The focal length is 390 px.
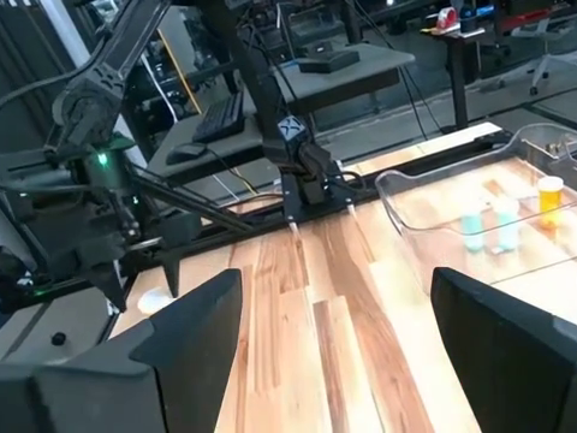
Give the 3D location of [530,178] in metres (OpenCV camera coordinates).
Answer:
(0.379, -0.059, 0.590)

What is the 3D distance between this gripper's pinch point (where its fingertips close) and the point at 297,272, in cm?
47.4

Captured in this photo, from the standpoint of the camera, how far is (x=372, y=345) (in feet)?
1.382

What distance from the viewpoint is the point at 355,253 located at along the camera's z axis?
573mm

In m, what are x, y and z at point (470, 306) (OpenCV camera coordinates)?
(0.039, 0.019, 0.082)

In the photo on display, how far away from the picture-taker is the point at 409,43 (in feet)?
11.013

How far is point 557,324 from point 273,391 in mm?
388

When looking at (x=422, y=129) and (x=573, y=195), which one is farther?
(x=422, y=129)

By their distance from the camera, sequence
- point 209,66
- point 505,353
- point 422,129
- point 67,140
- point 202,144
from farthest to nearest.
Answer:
point 209,66
point 422,129
point 202,144
point 67,140
point 505,353

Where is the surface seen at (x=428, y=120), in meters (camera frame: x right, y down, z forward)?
(1.172, -0.800, 3.195)

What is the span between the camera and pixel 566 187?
53.8cm

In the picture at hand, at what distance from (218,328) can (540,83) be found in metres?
3.902

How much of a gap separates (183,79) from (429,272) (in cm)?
345.6

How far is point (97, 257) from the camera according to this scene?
44.1 cm

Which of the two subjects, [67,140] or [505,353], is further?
[67,140]

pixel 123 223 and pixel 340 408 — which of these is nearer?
pixel 340 408

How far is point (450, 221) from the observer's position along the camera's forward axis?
0.564m

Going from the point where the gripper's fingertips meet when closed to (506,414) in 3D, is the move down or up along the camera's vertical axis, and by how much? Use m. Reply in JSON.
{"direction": "down", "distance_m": 0.019}

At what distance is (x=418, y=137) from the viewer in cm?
299.9

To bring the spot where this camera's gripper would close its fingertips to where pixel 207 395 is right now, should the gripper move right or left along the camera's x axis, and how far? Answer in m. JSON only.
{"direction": "left", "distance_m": 0.031}

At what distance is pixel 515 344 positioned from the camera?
0.068 metres

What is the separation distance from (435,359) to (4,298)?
77.1cm

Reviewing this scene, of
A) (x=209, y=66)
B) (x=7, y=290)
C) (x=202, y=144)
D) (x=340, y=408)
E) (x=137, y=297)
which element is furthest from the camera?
(x=209, y=66)

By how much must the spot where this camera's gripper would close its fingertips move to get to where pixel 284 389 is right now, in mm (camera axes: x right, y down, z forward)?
(-19, 164, 302)

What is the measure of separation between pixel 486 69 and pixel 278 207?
3.480m

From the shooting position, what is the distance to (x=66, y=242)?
1.476ft

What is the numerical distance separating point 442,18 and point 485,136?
2035 mm
